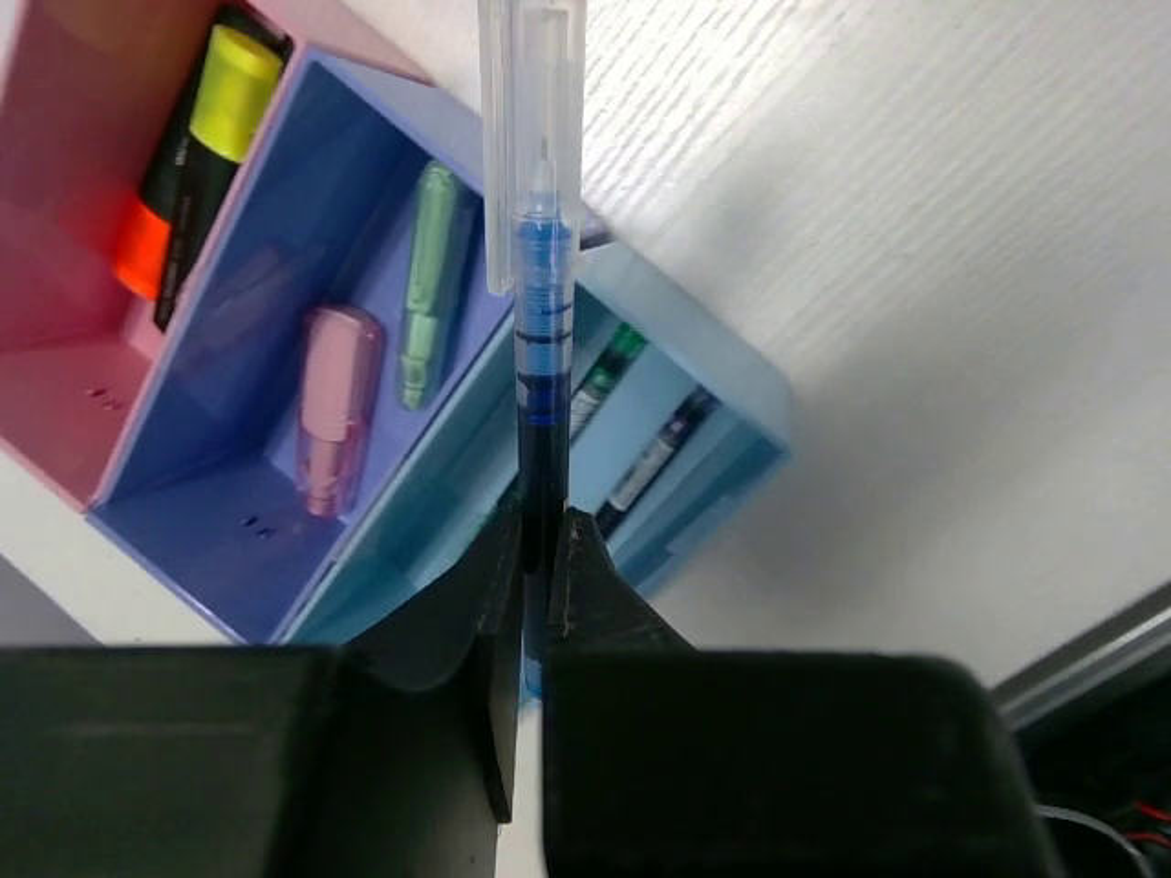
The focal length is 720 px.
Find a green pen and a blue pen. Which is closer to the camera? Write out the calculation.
Green pen: pixel (445, 218), depth ≈ 21.8 cm
Blue pen: pixel (531, 37), depth ≈ 9.8 cm
Depths: 9.8 < 21.8
Closer to the camera: blue pen
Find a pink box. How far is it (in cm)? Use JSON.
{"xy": [96, 72], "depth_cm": 20.8}
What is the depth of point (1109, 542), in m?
0.225
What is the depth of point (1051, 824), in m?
0.242
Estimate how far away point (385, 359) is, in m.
0.264
